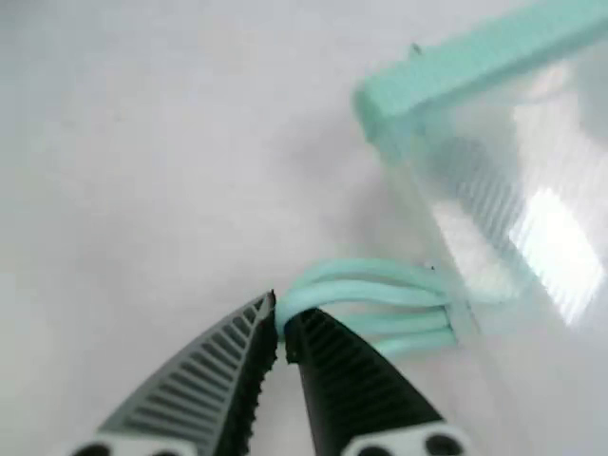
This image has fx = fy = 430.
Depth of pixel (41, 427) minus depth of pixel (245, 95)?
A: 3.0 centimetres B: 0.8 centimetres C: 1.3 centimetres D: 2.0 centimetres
A
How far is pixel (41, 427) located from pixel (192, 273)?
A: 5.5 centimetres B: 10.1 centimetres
B
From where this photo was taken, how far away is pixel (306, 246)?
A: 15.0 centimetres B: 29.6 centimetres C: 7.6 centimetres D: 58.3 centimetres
A
